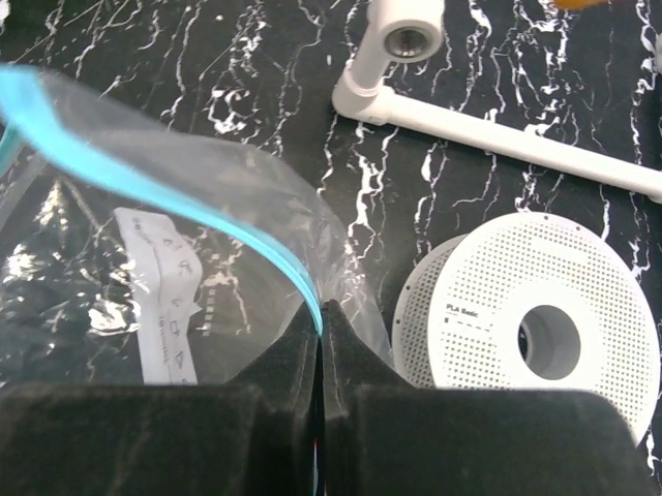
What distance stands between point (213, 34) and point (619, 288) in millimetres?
397

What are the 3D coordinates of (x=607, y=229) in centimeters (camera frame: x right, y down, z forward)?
(27.9, -1.8, 45.2)

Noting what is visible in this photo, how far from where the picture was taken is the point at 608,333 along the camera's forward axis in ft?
1.135

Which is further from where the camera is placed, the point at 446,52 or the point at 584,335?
the point at 446,52

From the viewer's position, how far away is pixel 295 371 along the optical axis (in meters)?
0.087

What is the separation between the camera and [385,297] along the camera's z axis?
376mm

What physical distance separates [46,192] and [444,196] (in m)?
0.326

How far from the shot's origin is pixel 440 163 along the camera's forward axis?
0.419m

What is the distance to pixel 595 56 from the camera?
50.2 centimetres

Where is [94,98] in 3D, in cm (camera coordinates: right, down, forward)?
(-18.6, -11.8, 35.0)

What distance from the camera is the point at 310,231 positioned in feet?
1.197

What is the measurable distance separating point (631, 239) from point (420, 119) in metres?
0.258

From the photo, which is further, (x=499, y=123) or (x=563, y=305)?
(x=499, y=123)

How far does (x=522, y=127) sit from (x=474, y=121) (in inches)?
3.01

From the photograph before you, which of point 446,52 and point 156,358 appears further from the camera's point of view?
point 446,52

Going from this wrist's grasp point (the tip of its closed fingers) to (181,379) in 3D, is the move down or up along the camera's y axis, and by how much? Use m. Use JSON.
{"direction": "down", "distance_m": 0.074}

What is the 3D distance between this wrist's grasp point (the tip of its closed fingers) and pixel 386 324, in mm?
232

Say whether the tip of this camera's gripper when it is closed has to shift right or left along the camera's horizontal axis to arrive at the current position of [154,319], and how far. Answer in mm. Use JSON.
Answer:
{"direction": "left", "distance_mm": 125}

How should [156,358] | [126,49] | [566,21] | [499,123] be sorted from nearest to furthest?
[156,358], [126,49], [499,123], [566,21]

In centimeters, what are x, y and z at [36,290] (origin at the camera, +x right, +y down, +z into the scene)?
(-20.7, 3.0, 31.0)

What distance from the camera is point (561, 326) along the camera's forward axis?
1.150 ft

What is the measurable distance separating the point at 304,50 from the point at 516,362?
31.7 centimetres

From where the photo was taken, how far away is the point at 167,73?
1.213ft

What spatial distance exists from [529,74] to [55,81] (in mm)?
443

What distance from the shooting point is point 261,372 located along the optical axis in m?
0.087

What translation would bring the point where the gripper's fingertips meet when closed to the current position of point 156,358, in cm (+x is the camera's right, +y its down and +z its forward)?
(-12.1, 5.8, 16.9)

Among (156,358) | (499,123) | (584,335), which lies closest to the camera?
(156,358)
